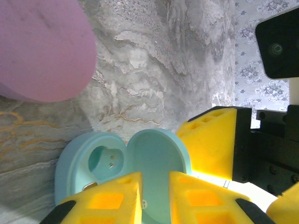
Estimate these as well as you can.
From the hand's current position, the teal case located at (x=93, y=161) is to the left.
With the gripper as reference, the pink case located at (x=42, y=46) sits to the left.
